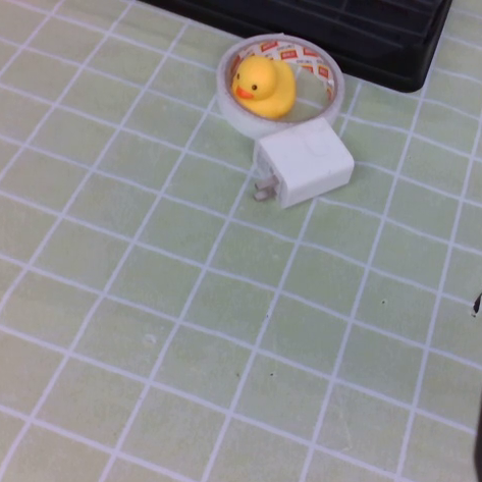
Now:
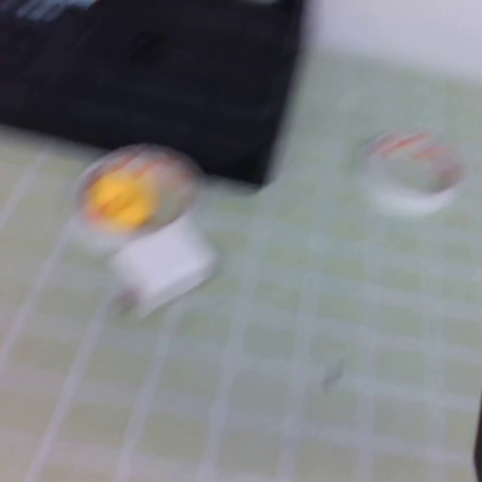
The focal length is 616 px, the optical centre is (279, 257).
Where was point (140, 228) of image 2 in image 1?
[283, 117]
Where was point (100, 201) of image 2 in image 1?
[244, 82]
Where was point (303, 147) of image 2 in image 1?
[468, 44]
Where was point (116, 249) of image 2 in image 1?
[258, 134]
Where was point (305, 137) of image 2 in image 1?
[472, 33]
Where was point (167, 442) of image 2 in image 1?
[294, 344]
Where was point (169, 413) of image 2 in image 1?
[298, 315]
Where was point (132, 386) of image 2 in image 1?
[264, 282]
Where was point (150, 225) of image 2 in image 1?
[293, 115]
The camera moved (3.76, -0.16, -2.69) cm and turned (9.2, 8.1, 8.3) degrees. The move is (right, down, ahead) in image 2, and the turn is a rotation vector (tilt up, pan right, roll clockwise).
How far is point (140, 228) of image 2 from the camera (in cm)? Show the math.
In image 1: (283, 117)
Lens distortion: small
With the camera's turn undone = (283, 117) rotated by (-9.2, -8.1, -8.3) degrees = (183, 224)
Parallax in x = 183 - 140 = 43 px
Pixels from centre = 183 - 279 = -96 px
Depth = (focal length · move right - pixels from centre · move ahead) / parallax = (616 · 3.76 - (-96) · (-2.69)) / 43 = (2316.16 - 258.24) / 43 = 2057.92 / 43 = 47.9 cm
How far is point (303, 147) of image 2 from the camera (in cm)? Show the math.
In image 1: (468, 44)
Lens distortion: small
With the camera's turn undone = (468, 44) rotated by (-9.2, -8.1, -8.3) degrees = (347, 137)
Parallax in x = 347 - 303 = 44 px
Pixels from centre = 347 - 279 = 68 px
Depth = (focal length · move right - pixels from centre · move ahead) / parallax = (616 · 3.76 - 68 · (-2.69)) / 44 = (2316.16 - (-182.92)) / 44 = 2499.08 / 44 = 56.8 cm
